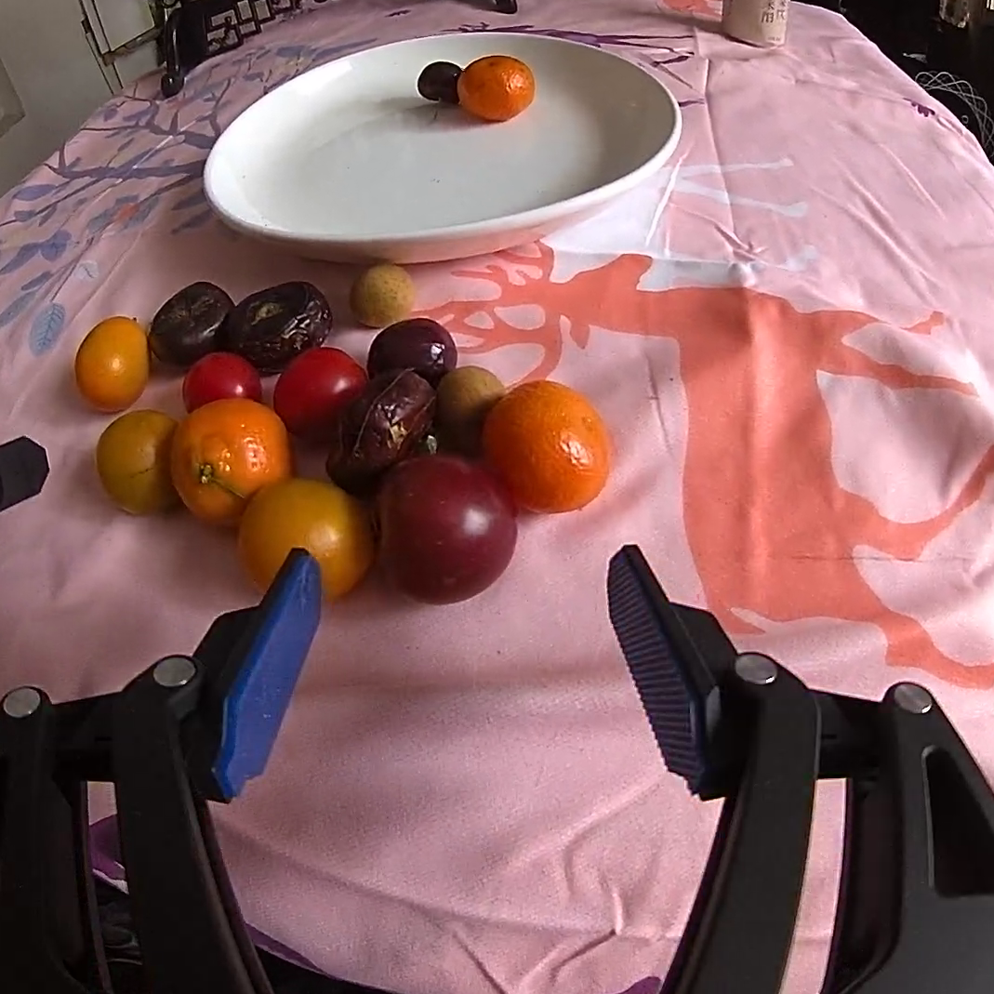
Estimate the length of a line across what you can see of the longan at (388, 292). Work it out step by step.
True size ≈ 2.5 cm
Endpoints: (351, 308), (412, 282)
Size in pixels = √((412 - 351)² + (308 - 282)²) = 66 px
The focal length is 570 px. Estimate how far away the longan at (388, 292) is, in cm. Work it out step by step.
Distance from the camera = focal length · true size / size in pixels = 570 · 2.5 / 66 = 21.6 cm
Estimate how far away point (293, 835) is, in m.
0.111
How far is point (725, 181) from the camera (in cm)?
26.1
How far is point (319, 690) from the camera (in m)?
0.140
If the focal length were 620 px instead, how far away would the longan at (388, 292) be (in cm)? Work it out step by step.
Distance from the camera = focal length · true size / size in pixels = 620 · 2.5 / 66 = 23.5 cm
